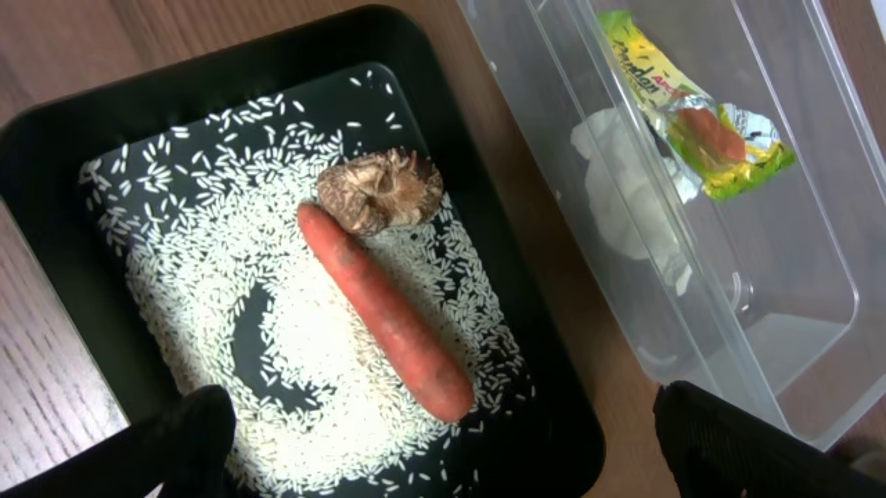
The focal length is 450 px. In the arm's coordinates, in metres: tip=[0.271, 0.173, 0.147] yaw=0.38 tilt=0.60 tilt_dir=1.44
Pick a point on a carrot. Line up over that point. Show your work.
Carrot: pixel (388, 311)
Spot straight below the gripper: (353, 328)
Gap right in the image ≈ 0.014 m
Gap up in the image ≈ 0.011 m
Image right, in the arm's axes = (cos(yaw), sin(yaw)) = (cos(0.38), sin(0.38)) = (0.929, 0.371)
Image up, in the arm's axes = (-sin(yaw), cos(yaw)) = (-0.371, 0.929)
Move = gap right × image right + gap up × image up = 0.014 × (0.929, 0.371) + 0.011 × (-0.371, 0.929) = (0.009, 0.015) m
Target = tip + move = (0.271, 0.173) + (0.009, 0.015) = (0.280, 0.188) m
Distance to move = √(0.009² + 0.015²) = 0.017 m
Lined up to begin with (within 0.02 m)? 0.017 < 0.02, so yes
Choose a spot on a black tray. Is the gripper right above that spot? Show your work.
Black tray: pixel (57, 125)
Spot straight below the gripper: (353, 328)
Gap right in the image ≈ -0.125 m
Gap up in the image ≈ 0.089 m
Image right, in the arm's axes = (cos(yaw), sin(yaw)) = (cos(0.38), sin(0.38)) = (0.929, 0.371)
Image up, in the arm's axes = (-sin(yaw), cos(yaw)) = (-0.371, 0.929)
Move = gap right × image right + gap up × image up = -0.125 × (0.929, 0.371) + 0.089 × (-0.371, 0.929) = (-0.149, 0.036) m
Target = tip + move = (0.271, 0.173) + (-0.149, 0.036) = (0.122, 0.209) m
Distance to move = √((-0.149)² + 0.036²) = 0.153 m
Lined up (within 0.02 m)? 0.153 ≥ 0.02, so no
